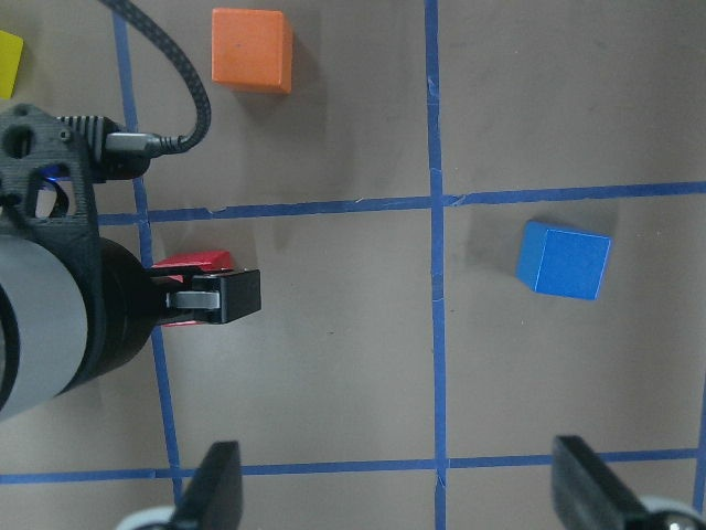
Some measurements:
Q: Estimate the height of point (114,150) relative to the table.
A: 16.7 cm
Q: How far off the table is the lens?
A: 42.6 cm
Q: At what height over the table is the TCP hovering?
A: 28.0 cm
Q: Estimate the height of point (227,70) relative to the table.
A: 5.0 cm
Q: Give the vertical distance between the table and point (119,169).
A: 16.1 cm
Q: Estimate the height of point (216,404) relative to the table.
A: 0.0 cm
